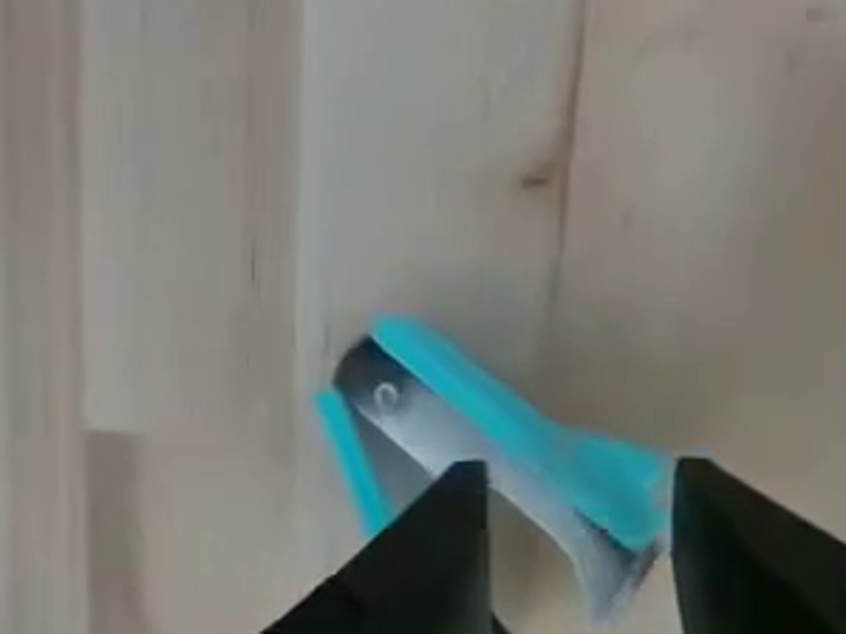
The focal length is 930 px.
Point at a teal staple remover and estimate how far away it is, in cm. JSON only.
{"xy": [420, 414], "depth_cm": 13.3}
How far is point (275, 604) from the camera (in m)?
0.167
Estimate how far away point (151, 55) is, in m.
0.158
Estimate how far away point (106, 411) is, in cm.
17.2
